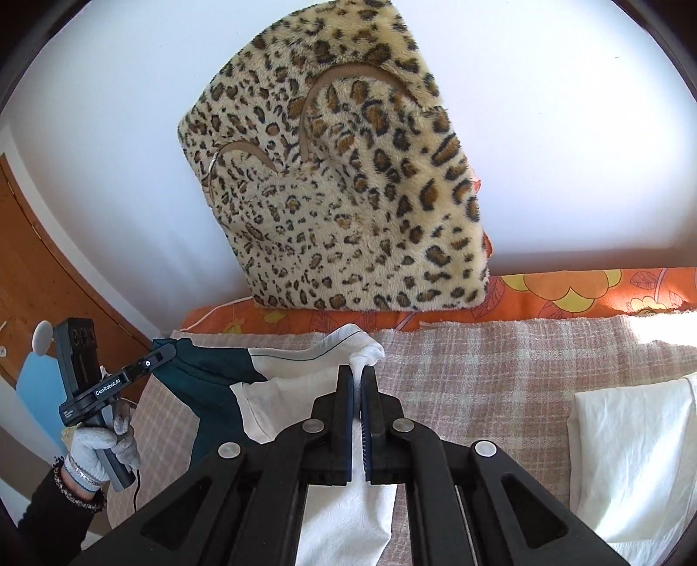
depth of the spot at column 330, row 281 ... 334 mm
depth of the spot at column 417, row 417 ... 212 mm
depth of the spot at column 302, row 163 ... 270 mm
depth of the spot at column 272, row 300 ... 411 mm
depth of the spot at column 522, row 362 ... 193 mm
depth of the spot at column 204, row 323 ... 544 mm
